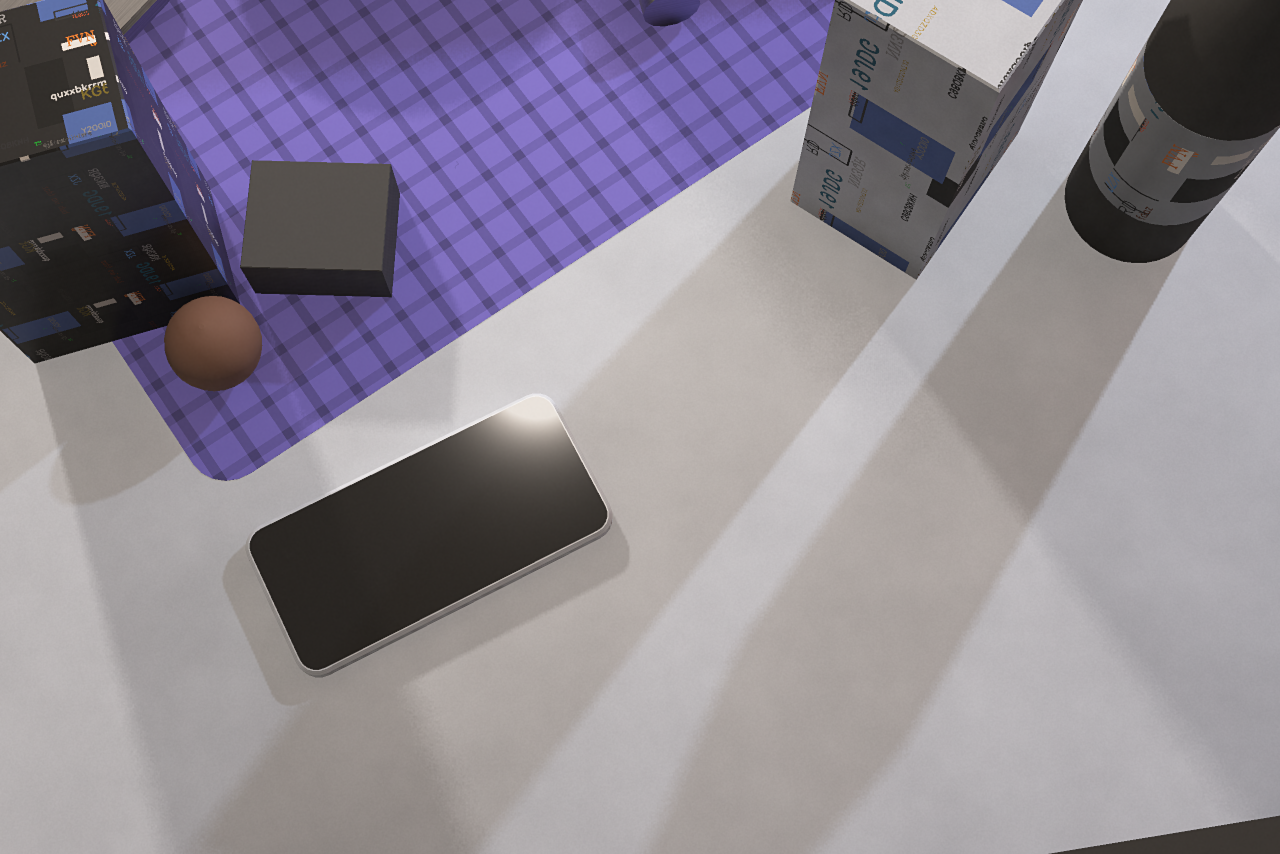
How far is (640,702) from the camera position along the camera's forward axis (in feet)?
2.120

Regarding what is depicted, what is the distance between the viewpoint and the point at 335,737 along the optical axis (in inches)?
25.24

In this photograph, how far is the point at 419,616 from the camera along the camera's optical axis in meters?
0.648

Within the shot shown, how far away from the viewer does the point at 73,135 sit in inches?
21.34

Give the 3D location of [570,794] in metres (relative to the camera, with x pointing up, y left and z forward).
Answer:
(-0.146, 0.028, 0.635)

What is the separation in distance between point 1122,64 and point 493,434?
337 millimetres

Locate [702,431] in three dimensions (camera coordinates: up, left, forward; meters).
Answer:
(-0.002, -0.027, 0.681)

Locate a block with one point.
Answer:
[321,228]

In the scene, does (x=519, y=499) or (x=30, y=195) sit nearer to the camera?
(x=30, y=195)

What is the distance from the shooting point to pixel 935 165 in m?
0.610

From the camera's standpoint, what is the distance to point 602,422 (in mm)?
682

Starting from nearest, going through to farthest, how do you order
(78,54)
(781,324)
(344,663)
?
(78,54) → (344,663) → (781,324)

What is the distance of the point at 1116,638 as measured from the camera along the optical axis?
0.655 metres

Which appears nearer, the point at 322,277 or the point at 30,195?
the point at 30,195

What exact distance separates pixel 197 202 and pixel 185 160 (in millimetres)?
19

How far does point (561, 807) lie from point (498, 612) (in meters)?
0.083

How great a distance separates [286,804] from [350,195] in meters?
0.253

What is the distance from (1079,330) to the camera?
2.282 feet
